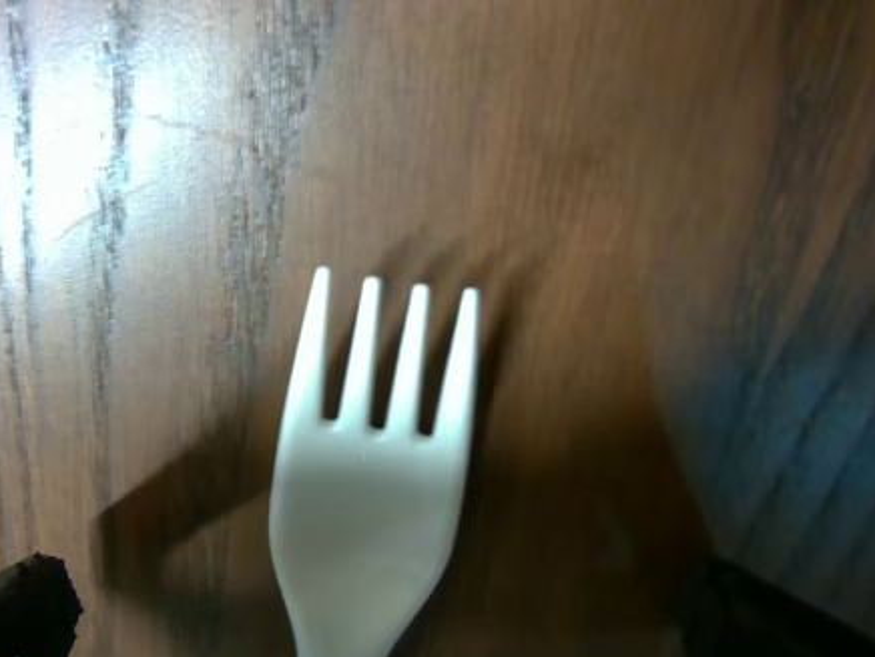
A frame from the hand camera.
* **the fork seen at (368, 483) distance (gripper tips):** 0.019 m.
